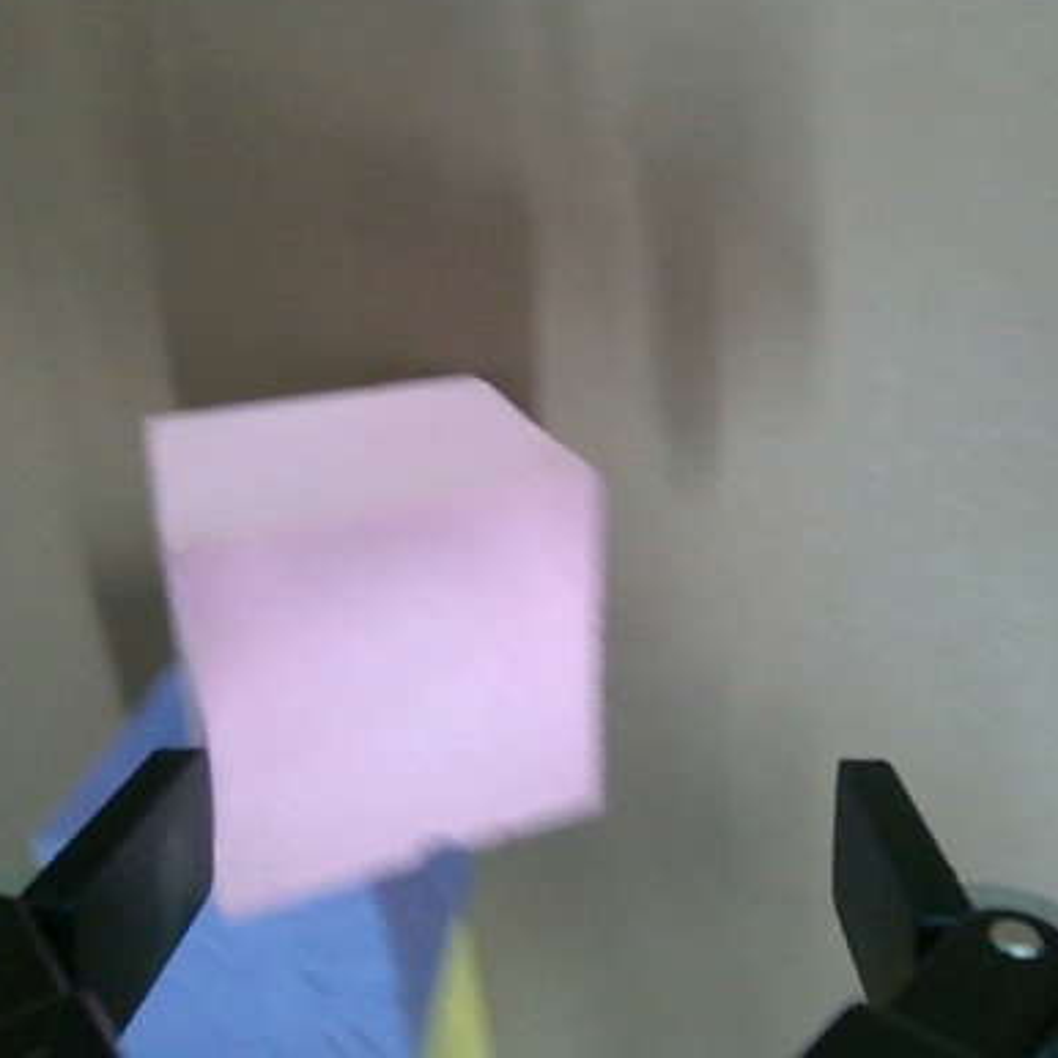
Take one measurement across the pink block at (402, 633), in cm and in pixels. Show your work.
Real size ≈ 6.0 cm
Endpoints: (188, 667), (602, 602)
Apparent size = √((602 − 188)² + (667 − 602)²) = 419 px
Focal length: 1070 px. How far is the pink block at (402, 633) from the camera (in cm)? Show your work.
Distance = focal length × real size / apparent size = 1070 × 6.0 / 419 = 15.3 cm
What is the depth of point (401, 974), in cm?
18.4
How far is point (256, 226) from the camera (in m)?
0.20
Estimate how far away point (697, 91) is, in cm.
18.8
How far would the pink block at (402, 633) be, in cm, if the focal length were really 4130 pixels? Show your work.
Distance = focal length × real size / apparent size = 4130 × 6.0 / 419 = 59.1 cm
